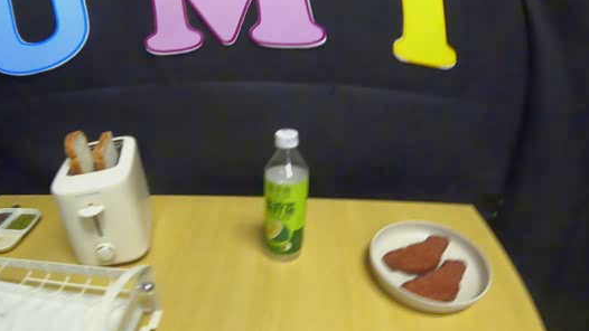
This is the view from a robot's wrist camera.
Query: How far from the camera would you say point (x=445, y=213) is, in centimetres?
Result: 70.1 centimetres
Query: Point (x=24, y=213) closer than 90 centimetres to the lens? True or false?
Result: True
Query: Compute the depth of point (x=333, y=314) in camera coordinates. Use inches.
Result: 16.9 inches
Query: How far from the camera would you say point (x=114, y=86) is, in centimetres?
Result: 68.8 centimetres
